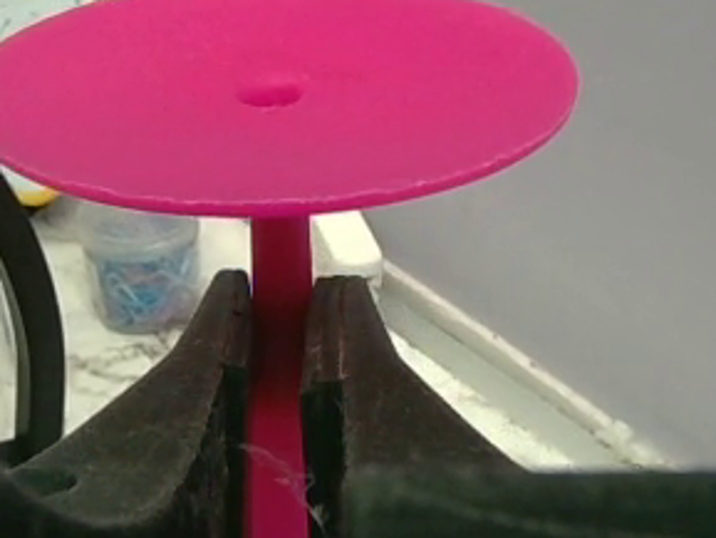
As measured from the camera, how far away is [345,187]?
100mm

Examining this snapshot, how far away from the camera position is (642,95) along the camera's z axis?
382 millimetres

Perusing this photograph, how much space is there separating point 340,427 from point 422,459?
10mm

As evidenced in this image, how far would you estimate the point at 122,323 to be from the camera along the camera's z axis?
0.482 meters

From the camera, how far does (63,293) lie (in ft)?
1.677

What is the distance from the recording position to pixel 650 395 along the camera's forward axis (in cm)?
44.0

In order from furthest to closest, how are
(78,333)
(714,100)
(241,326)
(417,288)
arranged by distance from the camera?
(417,288) → (78,333) → (714,100) → (241,326)

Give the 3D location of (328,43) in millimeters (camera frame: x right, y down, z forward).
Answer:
(-4, -31, 132)

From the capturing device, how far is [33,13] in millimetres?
583

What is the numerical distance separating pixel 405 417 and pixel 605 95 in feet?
1.084

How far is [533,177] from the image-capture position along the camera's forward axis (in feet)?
1.461

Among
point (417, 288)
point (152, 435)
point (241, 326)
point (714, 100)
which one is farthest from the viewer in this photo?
point (417, 288)

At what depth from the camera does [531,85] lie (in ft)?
0.383

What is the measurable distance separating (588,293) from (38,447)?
26.6 cm

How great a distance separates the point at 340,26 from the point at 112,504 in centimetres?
8.6

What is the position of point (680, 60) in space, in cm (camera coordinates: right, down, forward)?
(12.1, -7.8, 36.3)

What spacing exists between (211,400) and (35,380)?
17.0 centimetres

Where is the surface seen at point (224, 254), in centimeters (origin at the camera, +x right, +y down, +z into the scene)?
(-7.5, -0.9, 54.5)

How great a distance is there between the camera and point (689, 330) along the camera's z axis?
1.344 ft

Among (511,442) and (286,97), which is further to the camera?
(511,442)

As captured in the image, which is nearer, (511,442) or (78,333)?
(511,442)

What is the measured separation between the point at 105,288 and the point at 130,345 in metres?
0.030

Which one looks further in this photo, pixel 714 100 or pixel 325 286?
pixel 714 100
